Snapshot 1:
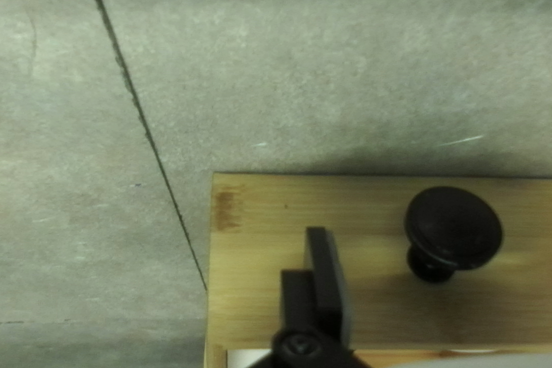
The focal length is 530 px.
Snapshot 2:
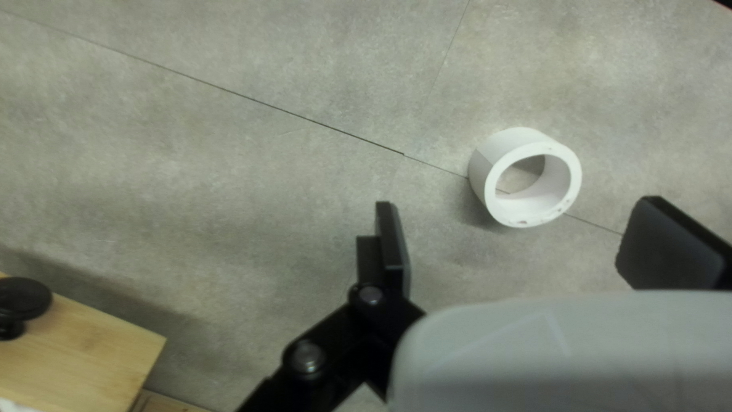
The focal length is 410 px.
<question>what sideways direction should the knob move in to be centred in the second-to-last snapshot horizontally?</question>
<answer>left</answer>
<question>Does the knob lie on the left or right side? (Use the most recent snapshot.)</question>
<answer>left</answer>
